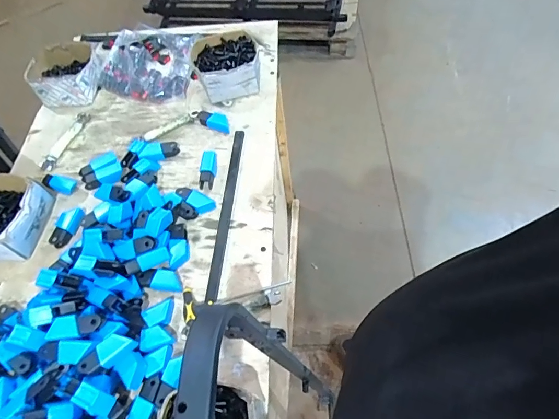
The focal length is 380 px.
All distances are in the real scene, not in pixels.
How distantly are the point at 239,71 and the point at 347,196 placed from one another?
85.6 cm

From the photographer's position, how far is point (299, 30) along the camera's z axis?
2.133m

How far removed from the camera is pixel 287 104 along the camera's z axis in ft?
6.532

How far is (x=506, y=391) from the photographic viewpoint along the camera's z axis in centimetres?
21.4

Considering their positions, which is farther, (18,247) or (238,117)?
(238,117)

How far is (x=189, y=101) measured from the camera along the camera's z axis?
958 mm

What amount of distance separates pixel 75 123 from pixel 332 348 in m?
1.031

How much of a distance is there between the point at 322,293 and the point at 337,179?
20.72 inches

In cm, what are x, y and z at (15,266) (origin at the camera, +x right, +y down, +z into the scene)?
(-52.2, 11.2, 75.4)

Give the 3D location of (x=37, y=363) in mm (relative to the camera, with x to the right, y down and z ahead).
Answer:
(-379, 242, 598)

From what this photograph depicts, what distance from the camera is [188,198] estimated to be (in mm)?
761

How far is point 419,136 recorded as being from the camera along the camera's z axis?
1.819 metres

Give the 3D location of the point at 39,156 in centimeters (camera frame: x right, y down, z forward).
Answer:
(-57.8, -12.8, 92.1)

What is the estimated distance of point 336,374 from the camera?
1254 millimetres

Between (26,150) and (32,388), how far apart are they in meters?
0.614

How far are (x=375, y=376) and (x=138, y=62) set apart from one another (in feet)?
3.163

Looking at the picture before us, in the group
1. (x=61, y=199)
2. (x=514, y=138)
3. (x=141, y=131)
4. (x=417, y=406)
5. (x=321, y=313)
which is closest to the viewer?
(x=417, y=406)

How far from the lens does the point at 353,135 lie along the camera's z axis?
6.245 ft

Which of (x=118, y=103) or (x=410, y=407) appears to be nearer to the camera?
(x=410, y=407)

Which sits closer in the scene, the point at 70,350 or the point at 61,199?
the point at 70,350

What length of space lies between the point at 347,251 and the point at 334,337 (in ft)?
1.125

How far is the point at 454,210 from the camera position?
1.549m

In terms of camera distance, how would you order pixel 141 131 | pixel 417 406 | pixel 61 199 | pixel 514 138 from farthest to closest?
pixel 514 138, pixel 141 131, pixel 61 199, pixel 417 406
